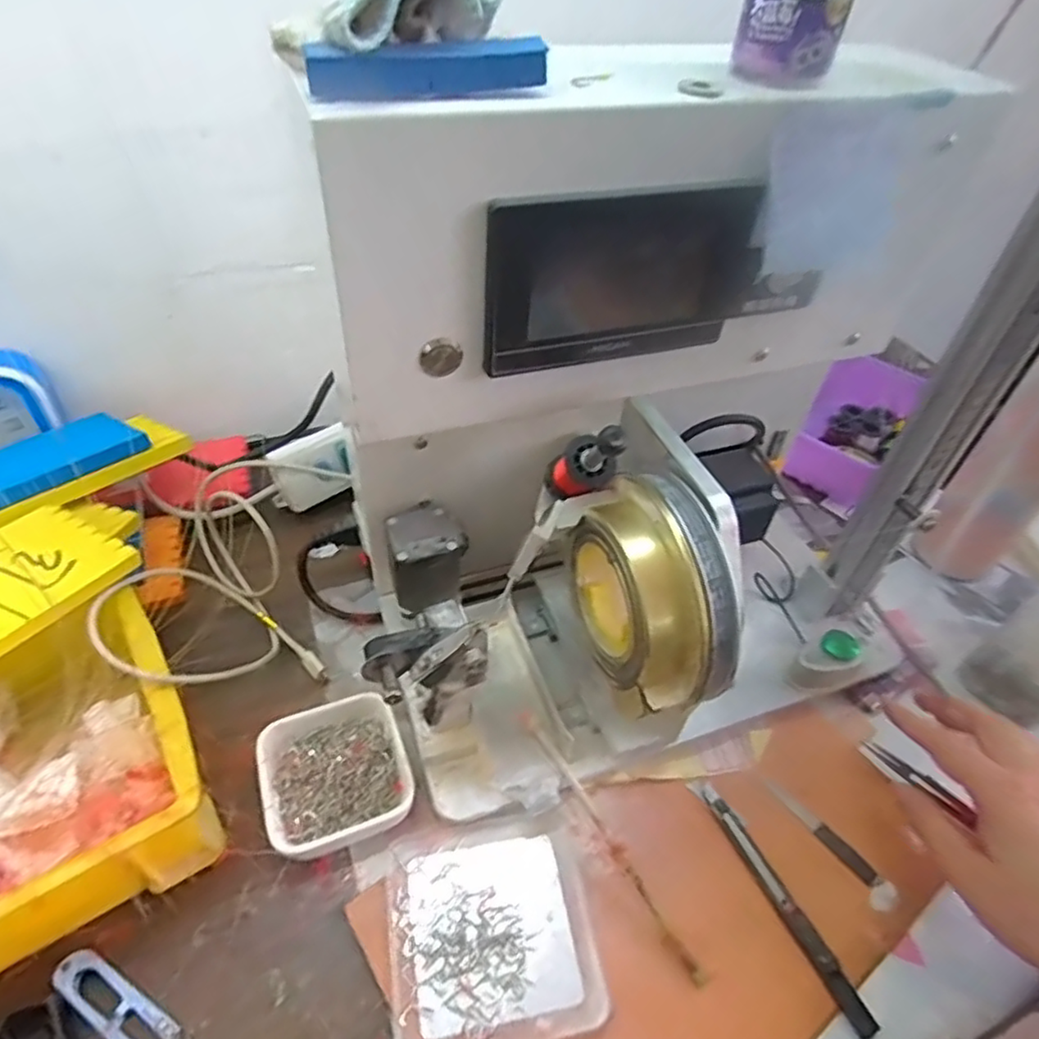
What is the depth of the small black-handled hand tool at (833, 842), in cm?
40.2
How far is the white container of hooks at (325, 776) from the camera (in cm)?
39.8
